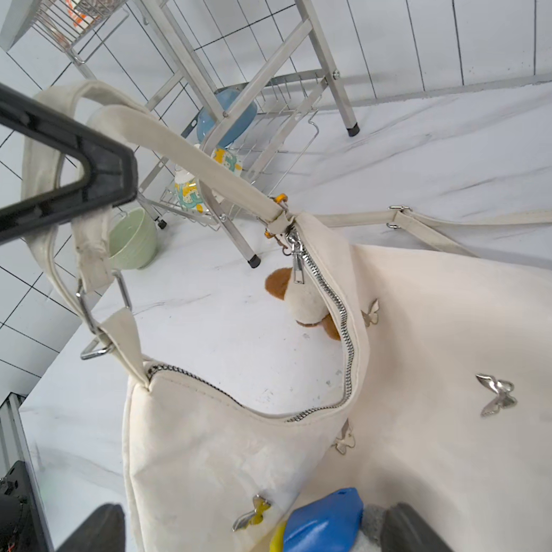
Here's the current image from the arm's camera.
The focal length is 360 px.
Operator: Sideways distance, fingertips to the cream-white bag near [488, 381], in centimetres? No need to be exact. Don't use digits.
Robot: Right sixteen centimetres.
